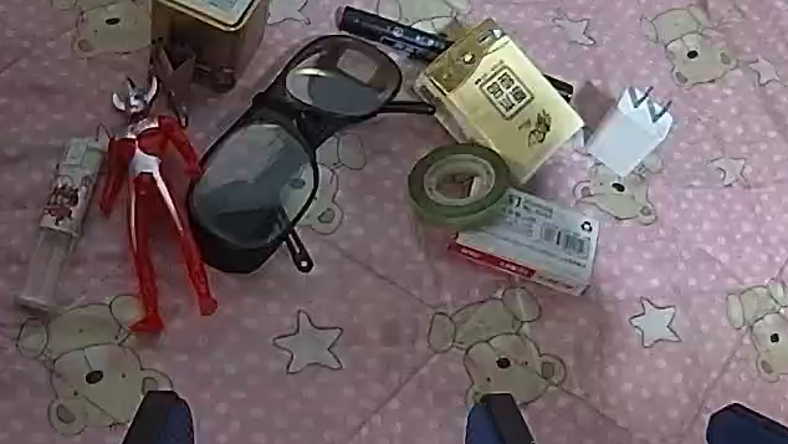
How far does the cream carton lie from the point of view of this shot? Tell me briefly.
Its depth is about 36.8 cm.

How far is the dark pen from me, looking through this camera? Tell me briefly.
39.6 cm, roughly.

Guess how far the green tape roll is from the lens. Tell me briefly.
About 36.5 cm.

